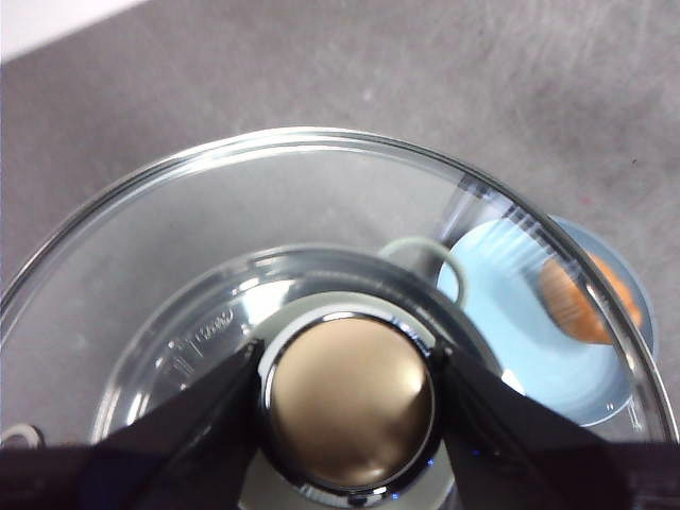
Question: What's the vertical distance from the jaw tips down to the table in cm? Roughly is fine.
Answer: 29

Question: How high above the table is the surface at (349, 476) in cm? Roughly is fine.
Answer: 31

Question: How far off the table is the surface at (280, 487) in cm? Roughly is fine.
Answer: 30

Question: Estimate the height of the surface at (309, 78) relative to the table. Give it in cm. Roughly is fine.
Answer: 0

